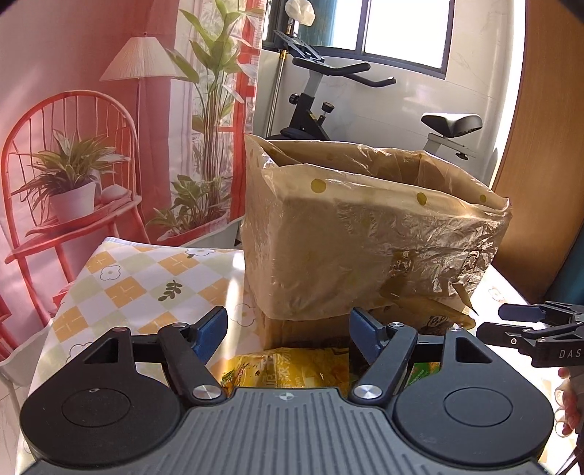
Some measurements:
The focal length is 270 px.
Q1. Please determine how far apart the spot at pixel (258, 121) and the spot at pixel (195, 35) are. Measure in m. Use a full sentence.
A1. The actual distance between the spot at pixel (258, 121) and the spot at pixel (195, 35) is close to 0.850 m.

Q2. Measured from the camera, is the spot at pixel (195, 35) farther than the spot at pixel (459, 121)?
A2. no

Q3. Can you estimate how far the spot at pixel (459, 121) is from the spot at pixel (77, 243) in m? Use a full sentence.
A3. Going straight from the spot at pixel (77, 243) to the spot at pixel (459, 121) covers 1.198 m.

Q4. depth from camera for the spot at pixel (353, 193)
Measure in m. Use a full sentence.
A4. The spot at pixel (353, 193) lies at roughly 0.189 m from the camera.

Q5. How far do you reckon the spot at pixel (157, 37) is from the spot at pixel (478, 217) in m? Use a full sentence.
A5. The actual distance between the spot at pixel (157, 37) and the spot at pixel (478, 217) is close to 0.798 m.

